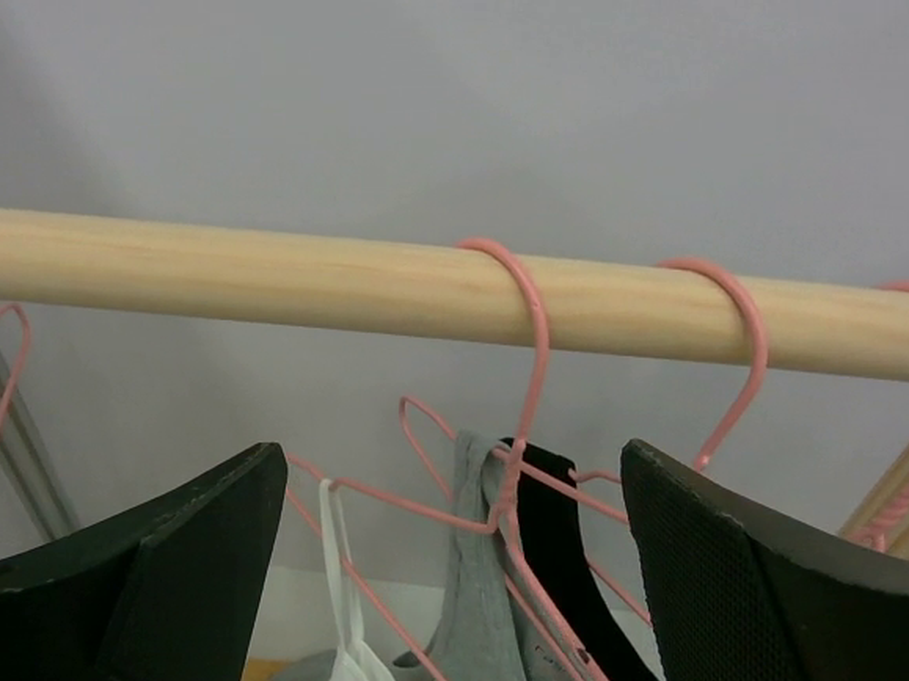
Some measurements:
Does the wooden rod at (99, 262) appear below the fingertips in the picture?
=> No.
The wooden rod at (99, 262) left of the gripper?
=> Yes.
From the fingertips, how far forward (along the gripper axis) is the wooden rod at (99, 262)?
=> Something like 5.5 centimeters.
